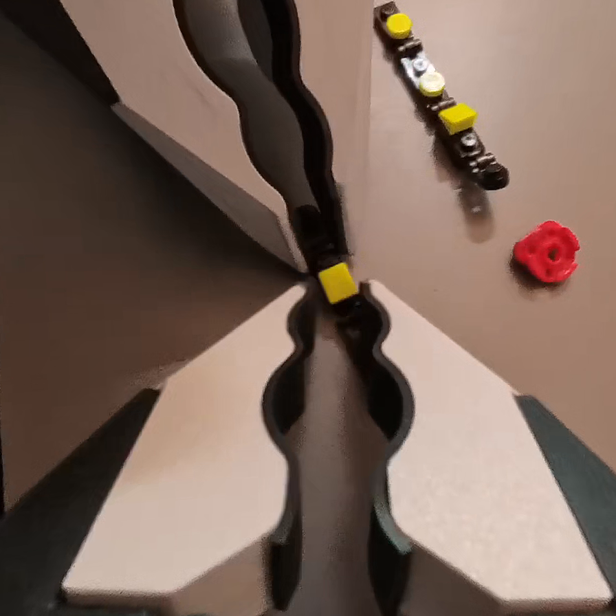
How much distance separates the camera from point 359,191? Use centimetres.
15.1

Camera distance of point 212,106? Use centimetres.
12.7

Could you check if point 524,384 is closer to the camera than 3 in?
No.

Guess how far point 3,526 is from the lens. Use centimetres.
7.3

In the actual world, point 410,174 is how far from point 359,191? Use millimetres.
28

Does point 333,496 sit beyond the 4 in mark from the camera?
Yes.

